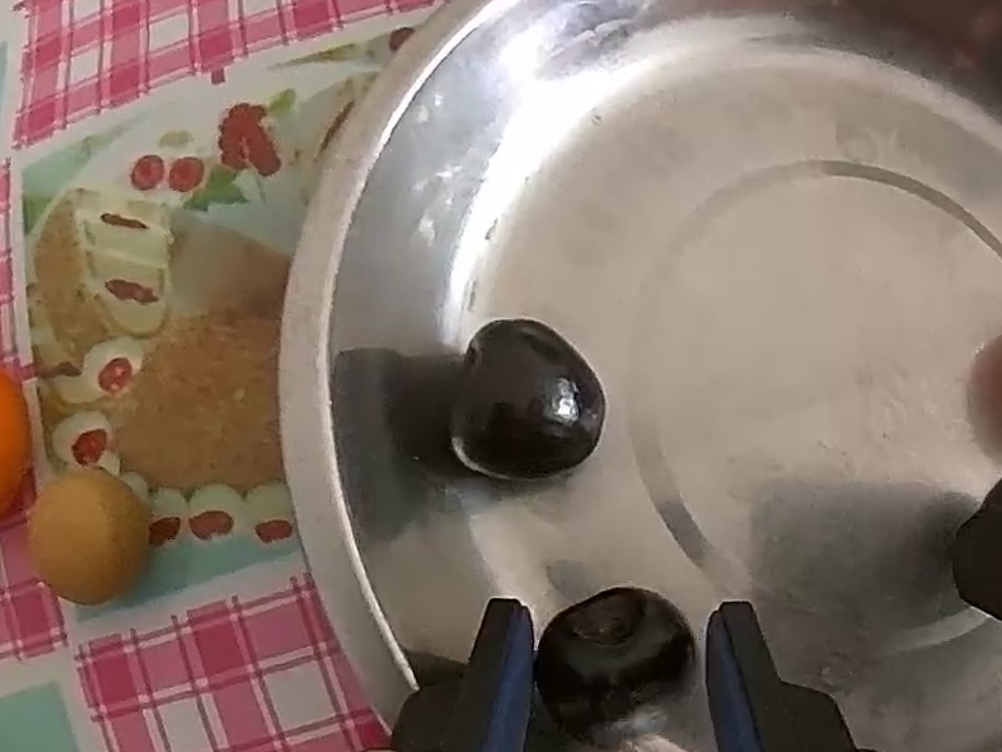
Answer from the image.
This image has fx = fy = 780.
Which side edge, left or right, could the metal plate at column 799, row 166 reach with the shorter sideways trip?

right

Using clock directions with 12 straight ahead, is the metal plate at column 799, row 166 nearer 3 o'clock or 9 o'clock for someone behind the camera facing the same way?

3 o'clock

